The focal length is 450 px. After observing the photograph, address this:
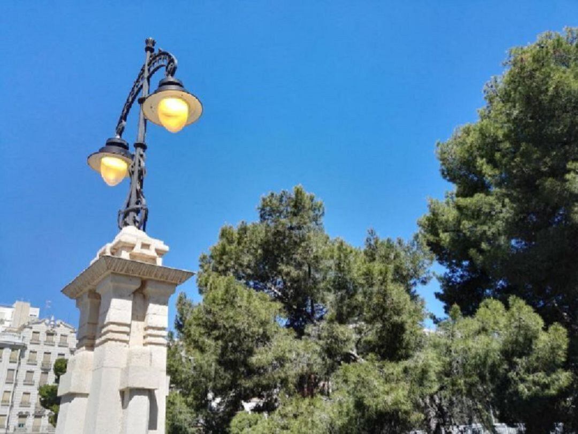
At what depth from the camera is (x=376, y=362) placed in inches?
335

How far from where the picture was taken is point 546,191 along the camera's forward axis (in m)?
8.57

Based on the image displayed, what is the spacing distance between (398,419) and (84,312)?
20.3ft

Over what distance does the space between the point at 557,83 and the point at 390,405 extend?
644 cm

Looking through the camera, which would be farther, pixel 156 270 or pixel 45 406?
pixel 45 406

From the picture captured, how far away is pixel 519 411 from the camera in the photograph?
8.19 metres

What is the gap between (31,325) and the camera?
36.8 metres

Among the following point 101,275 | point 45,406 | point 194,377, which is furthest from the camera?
point 45,406

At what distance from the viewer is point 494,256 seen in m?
9.60

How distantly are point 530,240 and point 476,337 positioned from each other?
8.93ft

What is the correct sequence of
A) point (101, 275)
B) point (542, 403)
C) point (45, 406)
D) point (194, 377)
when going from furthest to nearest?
point (45, 406) → point (194, 377) → point (542, 403) → point (101, 275)

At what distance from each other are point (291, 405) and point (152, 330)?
253 inches

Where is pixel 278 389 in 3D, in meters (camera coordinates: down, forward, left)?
(3.90, 10.23, 0.25)

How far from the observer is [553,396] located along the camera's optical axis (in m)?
8.35

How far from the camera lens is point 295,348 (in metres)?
9.71

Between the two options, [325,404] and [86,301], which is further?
[325,404]

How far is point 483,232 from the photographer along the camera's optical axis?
1006cm

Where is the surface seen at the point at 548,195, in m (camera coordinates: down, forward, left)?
(-0.41, 8.56, -4.90)

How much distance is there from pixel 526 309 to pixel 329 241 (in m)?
5.48

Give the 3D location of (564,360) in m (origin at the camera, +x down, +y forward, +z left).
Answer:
(2.48, 7.84, -4.77)

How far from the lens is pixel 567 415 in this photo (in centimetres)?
881

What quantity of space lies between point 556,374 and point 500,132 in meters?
5.09
